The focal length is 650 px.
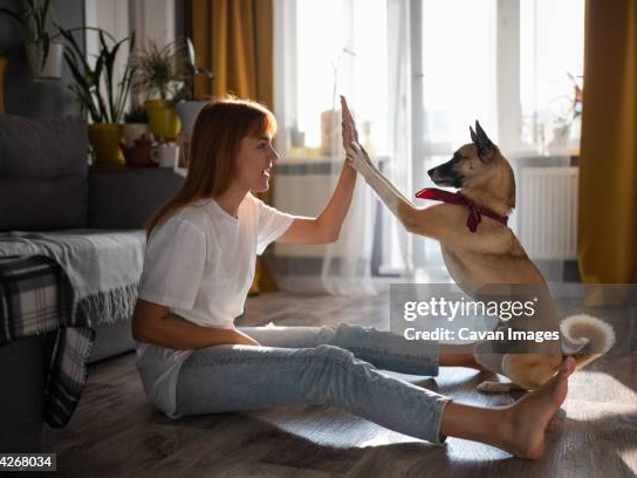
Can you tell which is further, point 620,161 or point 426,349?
point 620,161

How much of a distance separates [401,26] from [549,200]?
4.16 ft

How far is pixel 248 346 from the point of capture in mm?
1451

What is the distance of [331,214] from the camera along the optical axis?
5.89 ft

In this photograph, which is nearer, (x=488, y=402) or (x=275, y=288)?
(x=488, y=402)

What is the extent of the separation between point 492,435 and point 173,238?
75 centimetres

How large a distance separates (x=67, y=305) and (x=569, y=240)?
9.43 feet

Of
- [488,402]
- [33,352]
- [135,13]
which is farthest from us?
[135,13]

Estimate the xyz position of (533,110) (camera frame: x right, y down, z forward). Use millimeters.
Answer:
(1144, -682, 3453)

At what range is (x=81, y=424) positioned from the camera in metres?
1.53

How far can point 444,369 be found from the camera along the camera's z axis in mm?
1964

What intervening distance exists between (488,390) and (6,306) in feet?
3.91

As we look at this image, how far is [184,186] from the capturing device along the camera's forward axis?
1.52 metres

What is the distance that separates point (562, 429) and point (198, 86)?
3.26 m

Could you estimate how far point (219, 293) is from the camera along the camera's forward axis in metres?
1.48

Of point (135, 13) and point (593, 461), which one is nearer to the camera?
point (593, 461)

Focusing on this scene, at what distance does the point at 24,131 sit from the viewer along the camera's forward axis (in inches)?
95.1

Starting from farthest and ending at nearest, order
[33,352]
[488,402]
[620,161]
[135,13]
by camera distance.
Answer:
[135,13], [620,161], [488,402], [33,352]

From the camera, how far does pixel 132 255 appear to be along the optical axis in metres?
2.25

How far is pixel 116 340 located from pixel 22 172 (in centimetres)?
73

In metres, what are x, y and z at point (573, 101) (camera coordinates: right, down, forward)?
(1.35, -0.73, 3.45)

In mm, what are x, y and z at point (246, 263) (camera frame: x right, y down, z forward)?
(-172, 57, 1555)

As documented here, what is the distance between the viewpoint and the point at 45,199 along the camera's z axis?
244 cm
